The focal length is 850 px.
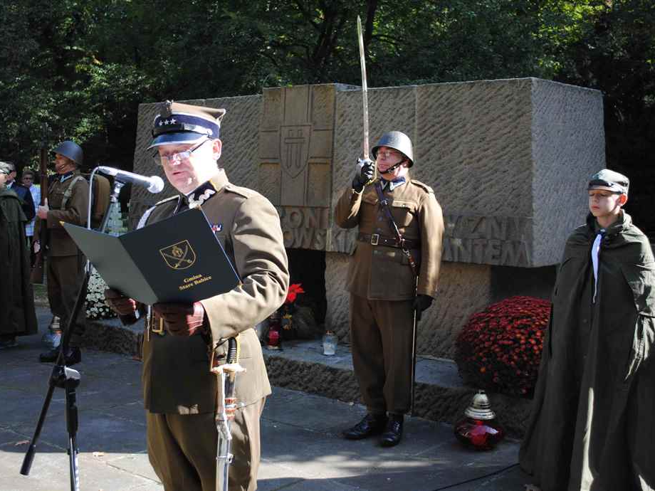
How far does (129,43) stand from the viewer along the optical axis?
20399mm

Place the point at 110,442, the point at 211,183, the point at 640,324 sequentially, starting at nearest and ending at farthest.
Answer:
1. the point at 211,183
2. the point at 640,324
3. the point at 110,442

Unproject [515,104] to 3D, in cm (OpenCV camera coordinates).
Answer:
(132, -100, 604)

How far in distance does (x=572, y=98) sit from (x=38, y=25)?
1867 centimetres

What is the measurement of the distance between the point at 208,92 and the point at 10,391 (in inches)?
413

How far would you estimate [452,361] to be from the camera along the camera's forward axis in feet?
21.5

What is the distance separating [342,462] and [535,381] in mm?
1344

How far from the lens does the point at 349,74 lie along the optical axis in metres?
16.3

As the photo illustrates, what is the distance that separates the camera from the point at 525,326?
5.48m

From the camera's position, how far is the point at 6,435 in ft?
18.5

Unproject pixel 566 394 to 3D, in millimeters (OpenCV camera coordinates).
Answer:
(1271, 794, 4559)

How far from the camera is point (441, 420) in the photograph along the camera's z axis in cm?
597

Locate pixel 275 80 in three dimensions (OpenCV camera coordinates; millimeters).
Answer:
(-932, -2948, 15175)

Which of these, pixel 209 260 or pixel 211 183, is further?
pixel 211 183

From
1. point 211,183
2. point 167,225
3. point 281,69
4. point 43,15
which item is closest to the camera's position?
point 167,225

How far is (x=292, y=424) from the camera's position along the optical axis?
592 cm

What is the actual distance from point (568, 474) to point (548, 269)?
2.65 meters

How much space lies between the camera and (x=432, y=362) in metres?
6.54

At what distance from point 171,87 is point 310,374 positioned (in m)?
13.9

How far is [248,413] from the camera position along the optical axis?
3029 millimetres

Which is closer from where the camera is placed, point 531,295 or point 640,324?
point 640,324

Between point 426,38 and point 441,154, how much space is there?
10.0 meters
